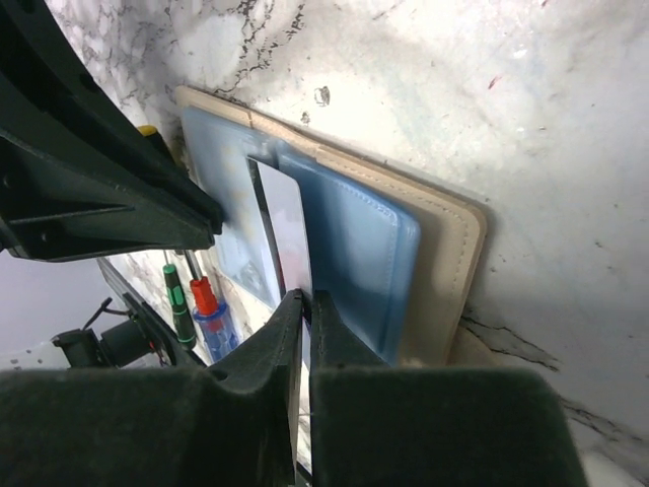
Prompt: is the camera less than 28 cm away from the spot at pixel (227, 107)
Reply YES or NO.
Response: YES

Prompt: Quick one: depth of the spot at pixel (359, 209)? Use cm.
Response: Depth: 12.3 cm.

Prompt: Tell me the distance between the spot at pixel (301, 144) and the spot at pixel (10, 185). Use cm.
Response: Around 12.2 cm, point to point.

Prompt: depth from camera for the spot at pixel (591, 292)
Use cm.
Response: Maybe 8.6 cm.

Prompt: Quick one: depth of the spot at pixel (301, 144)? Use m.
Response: About 0.137 m.

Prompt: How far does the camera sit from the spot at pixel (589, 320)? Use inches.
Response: Roughly 3.5 in.

